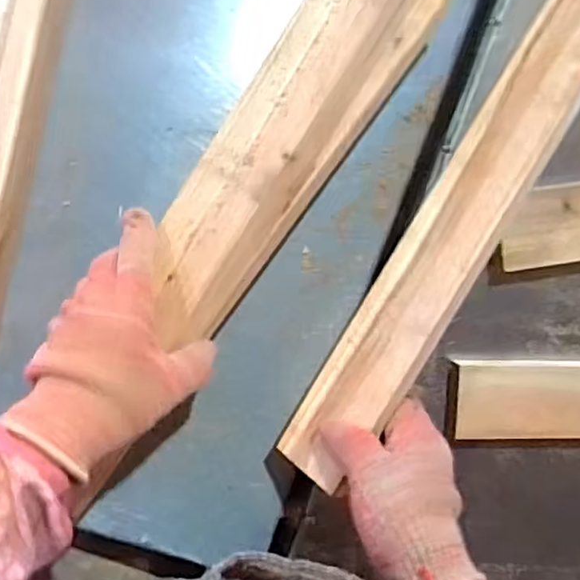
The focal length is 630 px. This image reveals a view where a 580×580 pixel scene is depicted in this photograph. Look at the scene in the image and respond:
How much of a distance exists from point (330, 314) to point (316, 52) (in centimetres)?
19.0

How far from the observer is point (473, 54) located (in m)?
0.480

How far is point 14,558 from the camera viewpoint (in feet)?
1.089

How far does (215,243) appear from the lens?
43.0 centimetres

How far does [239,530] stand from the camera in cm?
50.6

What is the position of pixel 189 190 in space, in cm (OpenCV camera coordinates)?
(-7.0, -6.9, 44.3)

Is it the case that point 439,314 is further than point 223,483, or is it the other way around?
point 223,483

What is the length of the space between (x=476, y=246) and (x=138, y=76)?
271mm

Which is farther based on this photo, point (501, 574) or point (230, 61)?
point (501, 574)

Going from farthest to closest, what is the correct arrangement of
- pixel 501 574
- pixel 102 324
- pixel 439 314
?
pixel 501 574
pixel 439 314
pixel 102 324

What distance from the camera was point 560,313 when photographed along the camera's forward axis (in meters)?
0.516

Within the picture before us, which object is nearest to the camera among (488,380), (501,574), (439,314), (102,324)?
(102,324)

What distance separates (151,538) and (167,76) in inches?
14.07

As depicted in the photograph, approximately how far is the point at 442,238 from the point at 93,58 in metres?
0.281

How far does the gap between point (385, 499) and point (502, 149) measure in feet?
0.832

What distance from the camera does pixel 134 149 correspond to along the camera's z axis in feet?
1.537

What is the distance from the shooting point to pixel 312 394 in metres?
0.468

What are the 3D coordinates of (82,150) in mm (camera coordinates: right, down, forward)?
(-152, -102, 464)

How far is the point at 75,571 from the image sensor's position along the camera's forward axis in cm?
53.8

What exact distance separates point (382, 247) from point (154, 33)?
0.231 meters

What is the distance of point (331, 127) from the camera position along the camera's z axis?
435mm

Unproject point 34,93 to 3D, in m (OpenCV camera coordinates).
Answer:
(-0.166, -0.127, 0.412)
